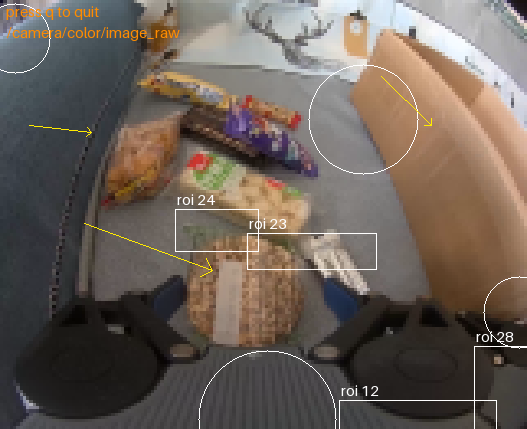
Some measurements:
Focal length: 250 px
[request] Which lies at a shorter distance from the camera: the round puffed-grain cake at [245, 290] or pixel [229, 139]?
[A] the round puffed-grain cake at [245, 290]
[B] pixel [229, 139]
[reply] A
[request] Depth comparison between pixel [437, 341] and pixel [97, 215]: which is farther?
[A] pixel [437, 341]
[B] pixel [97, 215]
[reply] B
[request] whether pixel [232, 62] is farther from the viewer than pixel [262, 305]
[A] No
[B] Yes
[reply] B
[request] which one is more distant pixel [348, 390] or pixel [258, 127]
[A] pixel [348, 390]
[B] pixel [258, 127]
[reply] B
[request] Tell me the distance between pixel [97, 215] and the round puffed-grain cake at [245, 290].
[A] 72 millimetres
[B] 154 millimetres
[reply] B
